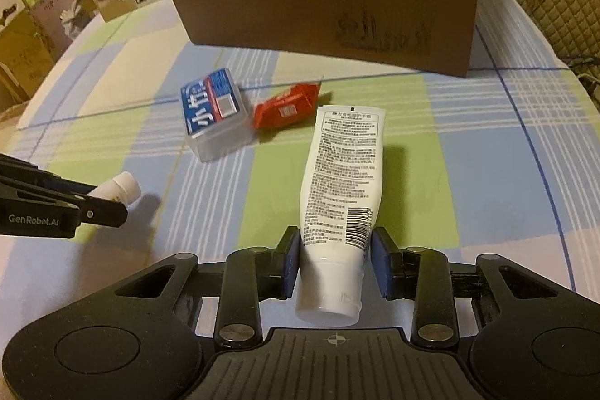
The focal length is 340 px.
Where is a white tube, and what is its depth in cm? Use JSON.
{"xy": [342, 174], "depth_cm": 16.3}
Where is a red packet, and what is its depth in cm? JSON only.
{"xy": [295, 104], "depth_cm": 26.8}
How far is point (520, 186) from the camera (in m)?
0.218
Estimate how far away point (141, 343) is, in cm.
4.8
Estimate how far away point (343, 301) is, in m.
0.125
